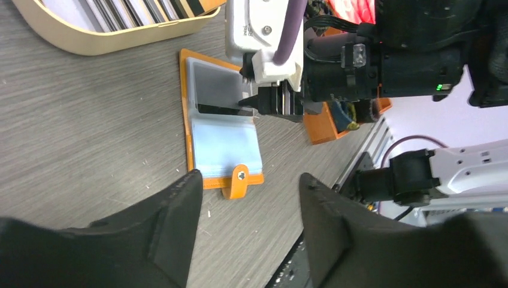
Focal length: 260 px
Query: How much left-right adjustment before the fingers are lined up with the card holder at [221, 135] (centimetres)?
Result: 3.5 cm to the left.
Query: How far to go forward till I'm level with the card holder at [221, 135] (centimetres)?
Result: 11.8 cm.
